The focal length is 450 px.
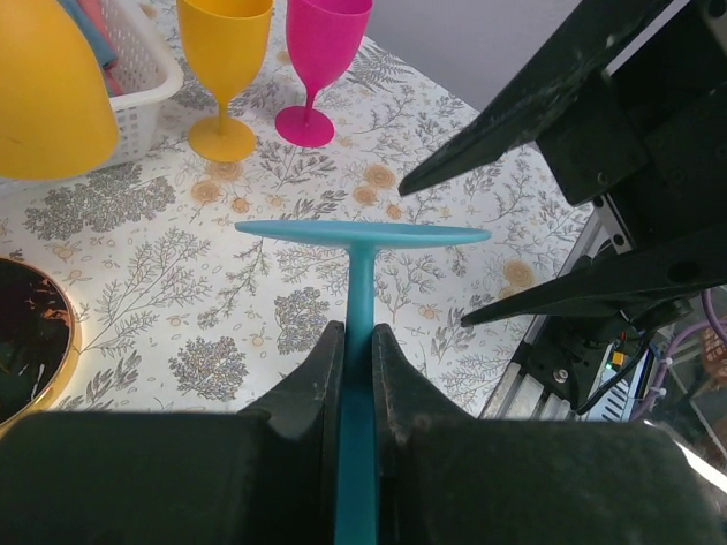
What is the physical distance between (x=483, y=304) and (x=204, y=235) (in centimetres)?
29.9

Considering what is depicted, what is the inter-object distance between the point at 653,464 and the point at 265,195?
48.5 cm

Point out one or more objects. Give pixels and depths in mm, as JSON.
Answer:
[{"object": "stem", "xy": [361, 289], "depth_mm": 119}]

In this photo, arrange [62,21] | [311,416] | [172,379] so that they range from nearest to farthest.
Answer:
[311,416] < [62,21] < [172,379]

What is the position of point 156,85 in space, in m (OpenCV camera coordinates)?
(-0.195, -0.175, 0.420)

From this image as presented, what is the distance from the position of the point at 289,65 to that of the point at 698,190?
58.1cm

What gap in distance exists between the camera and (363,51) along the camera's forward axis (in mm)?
697

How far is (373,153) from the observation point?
22.57 inches

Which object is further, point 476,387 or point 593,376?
point 593,376

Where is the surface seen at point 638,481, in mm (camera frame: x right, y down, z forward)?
(20, 15, 31)

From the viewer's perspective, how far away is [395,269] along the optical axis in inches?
18.92

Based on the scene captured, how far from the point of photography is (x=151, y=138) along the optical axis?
1.496ft

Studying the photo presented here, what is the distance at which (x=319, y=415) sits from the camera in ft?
0.25

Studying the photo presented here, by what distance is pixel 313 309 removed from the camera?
0.43 m

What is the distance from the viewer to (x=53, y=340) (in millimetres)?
334

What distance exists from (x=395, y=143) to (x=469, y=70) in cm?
22.4

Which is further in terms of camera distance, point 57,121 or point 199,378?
point 199,378

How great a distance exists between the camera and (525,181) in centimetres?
62.4
